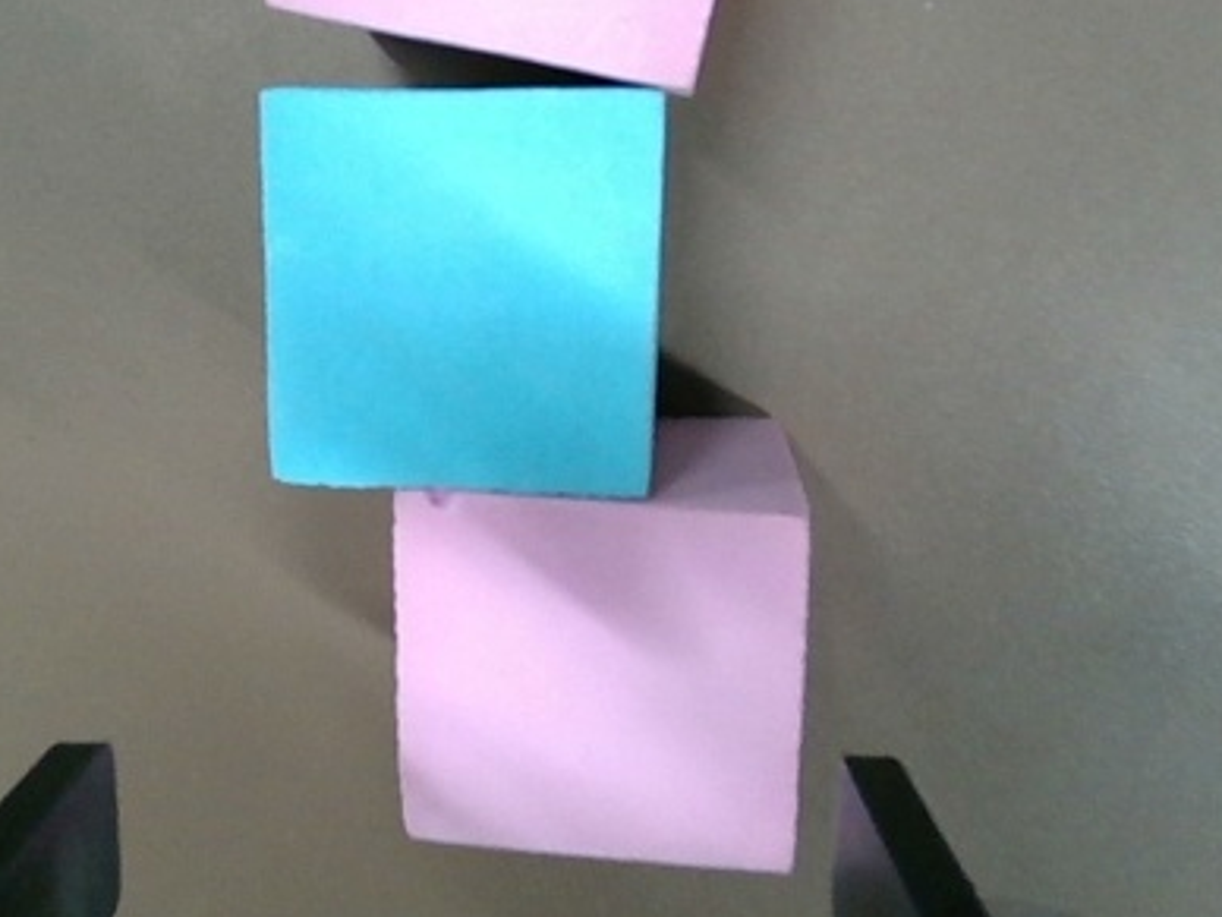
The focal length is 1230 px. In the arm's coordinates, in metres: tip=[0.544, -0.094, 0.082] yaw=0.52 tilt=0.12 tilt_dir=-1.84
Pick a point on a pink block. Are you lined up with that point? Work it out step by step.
Pink block: pixel (603, 644)
Where the gripper would land: (505, 716)
Gap right in the image ≈ 0.016 m
Gap up in the image ≈ 0.013 m
Image right, in the arm's axes = (cos(yaw), sin(yaw)) = (cos(0.52), sin(0.52)) = (0.868, 0.497)
Image up, in the arm's axes = (-sin(yaw), cos(yaw)) = (-0.497, 0.868)
Move = gap right × image right + gap up × image up = 0.016 × (0.868, 0.497) + 0.013 × (-0.497, 0.868) = (0.007, 0.019) m
New position = tip + move = (0.544, -0.094) + (0.007, 0.019) = (0.551, -0.075) m
Length of the move = √(0.007² + 0.019²) = 0.02025 m
Lined up (within 0.02 m)? 0.02025 ≥ 0.02, so no
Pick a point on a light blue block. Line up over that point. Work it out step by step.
Light blue block: pixel (464, 288)
Where the gripper would land: (505, 716)
Gap right in the image ≈ -0.005 m
Gap up in the image ≈ 0.068 m
Image right, in the arm's axes = (cos(yaw), sin(yaw)) = (cos(0.52), sin(0.52)) = (0.868, 0.497)
Image up, in the arm's axes = (-sin(yaw), cos(yaw)) = (-0.497, 0.868)
Move = gap right × image right + gap up × image up = -0.005 × (0.868, 0.497) + 0.068 × (-0.497, 0.868) = (-0.038, 0.057) m
New position = tip + move = (0.544, -0.094) + (-0.038, 0.057) = (0.506, -0.037) m
Length of the move = √((-0.038)² + 0.057²) = 0.069 m
Lined up before the move (within 0.02 m)? 0.069 ≥ 0.02, so no
